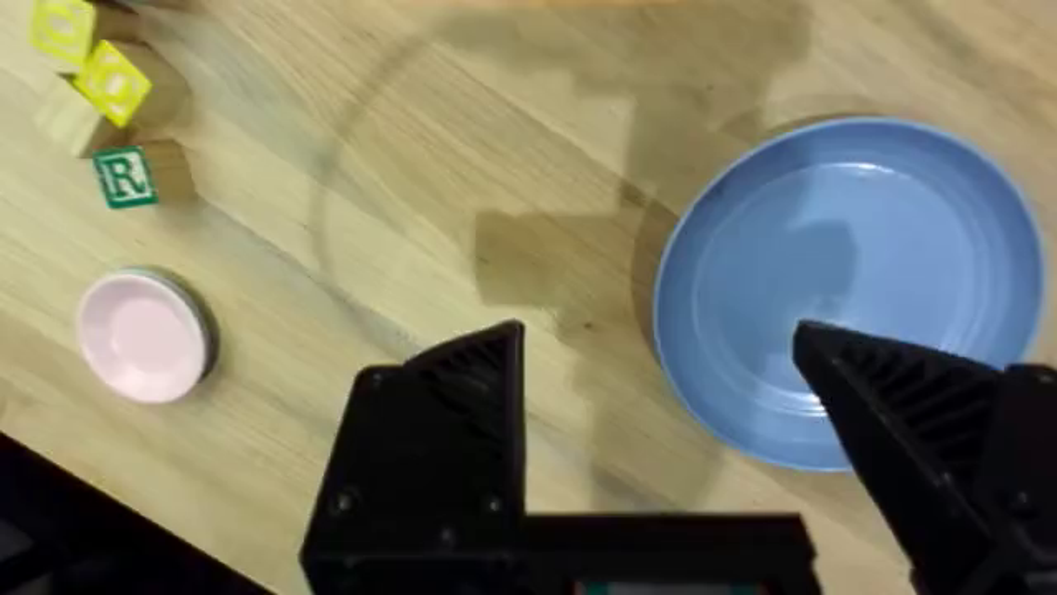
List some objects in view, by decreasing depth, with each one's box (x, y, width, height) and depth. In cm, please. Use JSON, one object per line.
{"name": "pink bowl", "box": [76, 269, 134, 134], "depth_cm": 35.4}
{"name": "wooden alphabet block", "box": [92, 140, 103, 70], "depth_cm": 30.7}
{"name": "wooden alphabet block", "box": [35, 76, 91, 81], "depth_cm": 29.8}
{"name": "blue plate", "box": [654, 117, 390, 354], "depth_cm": 29.6}
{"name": "wooden alphabet block", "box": [74, 41, 113, 86], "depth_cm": 29.0}

